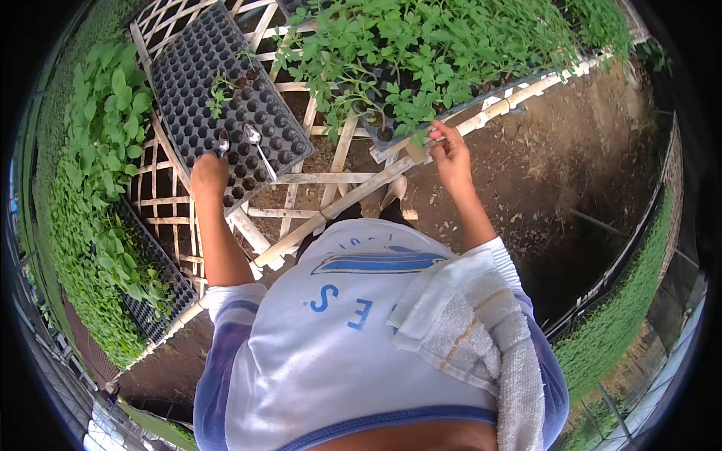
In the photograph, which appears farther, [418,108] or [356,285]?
[418,108]

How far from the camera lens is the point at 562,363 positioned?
31.30 inches

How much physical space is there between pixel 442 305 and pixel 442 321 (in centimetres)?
1.4

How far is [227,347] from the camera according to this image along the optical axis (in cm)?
21.5

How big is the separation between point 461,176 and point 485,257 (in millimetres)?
214

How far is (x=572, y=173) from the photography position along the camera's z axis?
4.781 feet

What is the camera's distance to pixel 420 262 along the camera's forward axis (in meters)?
0.214

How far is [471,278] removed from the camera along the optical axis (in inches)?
7.41

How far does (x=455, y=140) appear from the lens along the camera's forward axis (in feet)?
1.194

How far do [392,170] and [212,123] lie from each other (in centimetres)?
46.5

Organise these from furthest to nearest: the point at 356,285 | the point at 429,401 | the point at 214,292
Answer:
the point at 214,292, the point at 356,285, the point at 429,401

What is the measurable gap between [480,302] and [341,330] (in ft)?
0.389

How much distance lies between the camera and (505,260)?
36.2 cm

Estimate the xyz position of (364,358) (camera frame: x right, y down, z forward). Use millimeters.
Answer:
(1, 101, 153)

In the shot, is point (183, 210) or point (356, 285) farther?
point (183, 210)

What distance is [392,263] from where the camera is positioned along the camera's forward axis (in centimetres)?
21.5

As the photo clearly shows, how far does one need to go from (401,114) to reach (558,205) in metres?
2.164

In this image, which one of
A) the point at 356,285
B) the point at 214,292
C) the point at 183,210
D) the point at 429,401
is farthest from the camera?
the point at 183,210

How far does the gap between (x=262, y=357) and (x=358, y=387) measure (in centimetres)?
8.0

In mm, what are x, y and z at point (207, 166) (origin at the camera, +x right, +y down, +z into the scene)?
(-282, -105, 342)

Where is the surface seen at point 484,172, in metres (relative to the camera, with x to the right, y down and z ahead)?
(0.844, -0.364, 1.429)

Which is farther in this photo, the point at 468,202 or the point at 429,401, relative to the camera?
the point at 468,202

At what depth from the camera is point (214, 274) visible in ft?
1.088
